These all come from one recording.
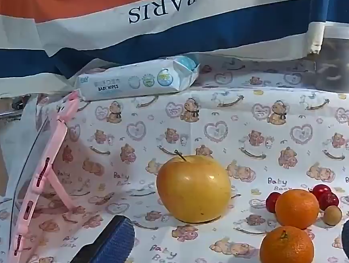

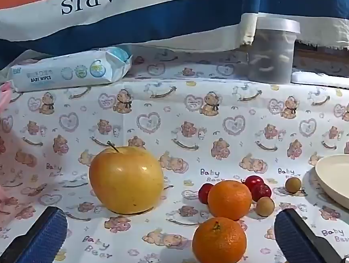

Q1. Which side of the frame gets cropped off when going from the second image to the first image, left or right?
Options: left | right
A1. right

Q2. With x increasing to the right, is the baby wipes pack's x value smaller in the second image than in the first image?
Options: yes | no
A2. yes

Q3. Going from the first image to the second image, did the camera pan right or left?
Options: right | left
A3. right

